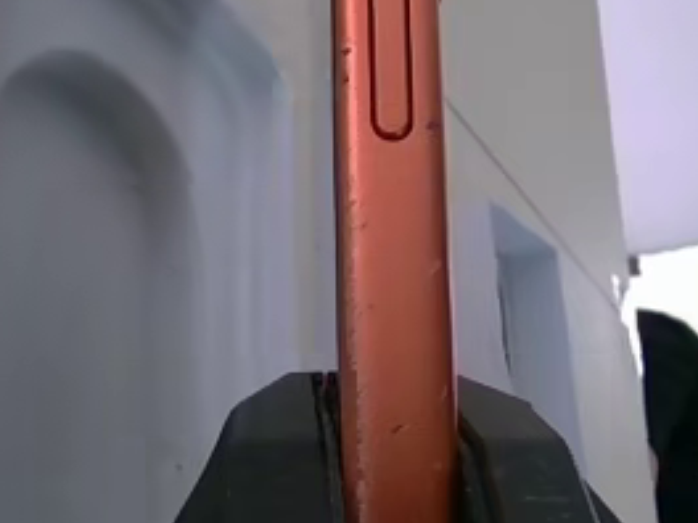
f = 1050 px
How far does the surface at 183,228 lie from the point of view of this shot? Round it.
Its depth is about 21 centimetres.
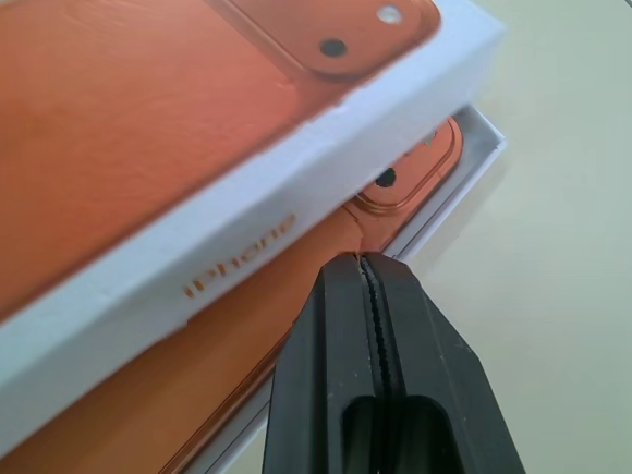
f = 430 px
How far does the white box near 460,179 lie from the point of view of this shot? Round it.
Its depth is about 14 centimetres.
